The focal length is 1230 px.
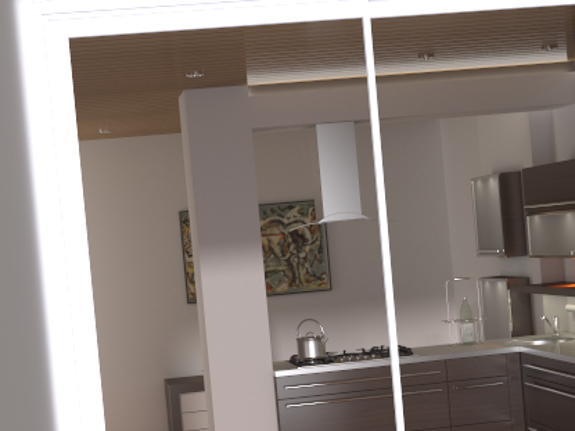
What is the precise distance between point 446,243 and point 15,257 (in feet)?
23.9

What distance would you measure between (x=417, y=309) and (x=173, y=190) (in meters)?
2.40

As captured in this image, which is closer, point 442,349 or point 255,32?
point 255,32

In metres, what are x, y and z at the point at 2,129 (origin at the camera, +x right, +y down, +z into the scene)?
(-0.96, -0.29, 4.09)

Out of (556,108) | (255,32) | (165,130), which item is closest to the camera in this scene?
(255,32)

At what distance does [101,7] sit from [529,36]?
10.9 ft

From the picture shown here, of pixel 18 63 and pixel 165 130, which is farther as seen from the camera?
pixel 165 130

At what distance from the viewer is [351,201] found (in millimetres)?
7911

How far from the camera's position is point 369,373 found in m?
7.74

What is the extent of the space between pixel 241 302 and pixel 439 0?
3607mm

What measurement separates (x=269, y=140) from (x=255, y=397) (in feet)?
11.6

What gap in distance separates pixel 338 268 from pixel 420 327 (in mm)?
910

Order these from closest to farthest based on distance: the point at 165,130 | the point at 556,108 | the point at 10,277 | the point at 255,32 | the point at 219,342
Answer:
the point at 10,277 < the point at 255,32 < the point at 219,342 < the point at 556,108 < the point at 165,130

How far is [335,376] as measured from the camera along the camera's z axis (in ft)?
25.3

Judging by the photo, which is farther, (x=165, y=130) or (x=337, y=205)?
(x=165, y=130)

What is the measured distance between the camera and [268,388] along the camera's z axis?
25.3 ft

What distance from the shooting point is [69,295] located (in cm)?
413

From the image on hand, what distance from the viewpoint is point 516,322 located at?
8.77 m

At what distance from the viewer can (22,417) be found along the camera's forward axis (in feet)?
13.4

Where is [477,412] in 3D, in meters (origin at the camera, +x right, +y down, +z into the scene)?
(1.21, 1.26, 7.86)

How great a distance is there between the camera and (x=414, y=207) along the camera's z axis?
11.0 m

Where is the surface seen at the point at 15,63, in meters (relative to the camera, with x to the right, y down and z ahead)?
(-0.91, -0.51, 4.10)

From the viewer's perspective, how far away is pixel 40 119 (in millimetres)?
4112
